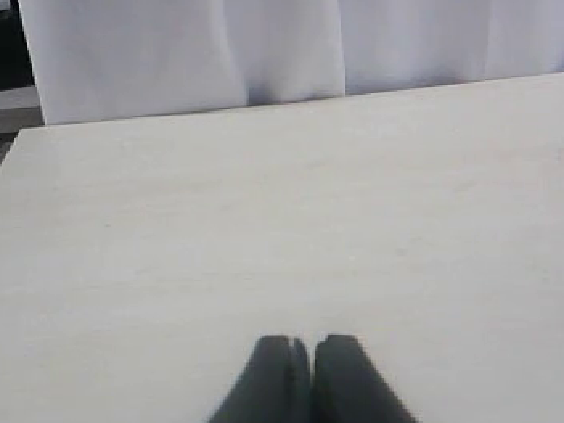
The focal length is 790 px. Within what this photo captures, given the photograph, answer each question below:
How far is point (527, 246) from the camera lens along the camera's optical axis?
469 millimetres

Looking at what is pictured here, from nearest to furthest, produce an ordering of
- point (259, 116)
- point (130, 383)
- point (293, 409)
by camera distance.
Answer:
point (293, 409) → point (130, 383) → point (259, 116)

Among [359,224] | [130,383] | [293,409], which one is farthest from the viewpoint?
[359,224]

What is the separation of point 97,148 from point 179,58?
102mm

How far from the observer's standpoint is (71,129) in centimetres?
69.0

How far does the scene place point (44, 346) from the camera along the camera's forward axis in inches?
17.38

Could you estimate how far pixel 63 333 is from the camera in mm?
448

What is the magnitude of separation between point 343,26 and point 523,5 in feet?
0.506

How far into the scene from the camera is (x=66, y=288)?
48.6cm

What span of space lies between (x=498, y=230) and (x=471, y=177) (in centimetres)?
7.0

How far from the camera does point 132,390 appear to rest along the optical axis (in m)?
0.403

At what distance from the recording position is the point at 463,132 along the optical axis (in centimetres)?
60.6

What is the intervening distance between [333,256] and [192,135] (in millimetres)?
221

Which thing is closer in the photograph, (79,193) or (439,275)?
(439,275)

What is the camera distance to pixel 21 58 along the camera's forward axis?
0.811 meters

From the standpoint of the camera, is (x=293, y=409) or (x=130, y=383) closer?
(x=293, y=409)

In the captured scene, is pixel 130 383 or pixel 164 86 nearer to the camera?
pixel 130 383

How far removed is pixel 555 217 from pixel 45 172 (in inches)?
14.91

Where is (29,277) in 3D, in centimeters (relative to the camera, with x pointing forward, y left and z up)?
(50.0, 15.6, -4.1)

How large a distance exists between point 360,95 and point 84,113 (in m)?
0.240

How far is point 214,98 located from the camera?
2.262 ft

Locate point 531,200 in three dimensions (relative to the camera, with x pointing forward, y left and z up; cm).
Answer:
(51.2, -16.3, 0.7)

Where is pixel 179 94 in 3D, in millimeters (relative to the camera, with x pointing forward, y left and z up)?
(687, 88, 101)
